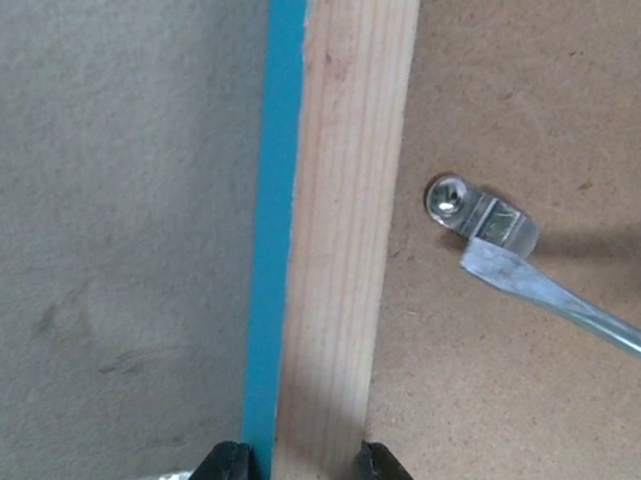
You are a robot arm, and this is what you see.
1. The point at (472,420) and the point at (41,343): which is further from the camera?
the point at (472,420)
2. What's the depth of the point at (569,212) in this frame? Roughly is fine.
0.10 m
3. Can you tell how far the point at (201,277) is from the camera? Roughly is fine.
0.09 m
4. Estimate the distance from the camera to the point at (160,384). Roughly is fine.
0.09 m
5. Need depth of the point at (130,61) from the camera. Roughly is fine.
0.08 m
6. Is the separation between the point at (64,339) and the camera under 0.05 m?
no
